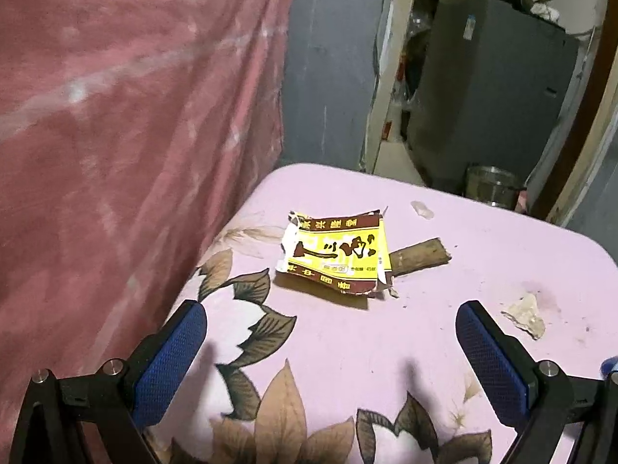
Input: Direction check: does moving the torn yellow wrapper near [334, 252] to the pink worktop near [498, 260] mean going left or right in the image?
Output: right
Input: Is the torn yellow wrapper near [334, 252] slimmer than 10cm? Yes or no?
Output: yes
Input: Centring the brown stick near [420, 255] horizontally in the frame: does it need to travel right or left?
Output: left
